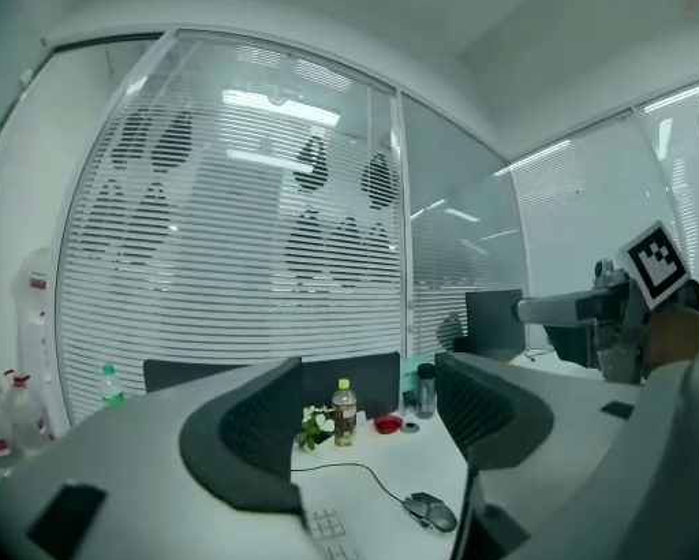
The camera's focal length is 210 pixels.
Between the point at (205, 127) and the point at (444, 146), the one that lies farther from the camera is the point at (444, 146).
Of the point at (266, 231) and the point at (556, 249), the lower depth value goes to the point at (266, 231).
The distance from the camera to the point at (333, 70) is 73.6 cm.
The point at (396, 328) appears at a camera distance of 79.2 cm.
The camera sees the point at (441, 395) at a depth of 8.3 cm.
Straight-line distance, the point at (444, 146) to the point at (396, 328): 106.4 cm.
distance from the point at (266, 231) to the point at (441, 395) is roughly 67.7 cm
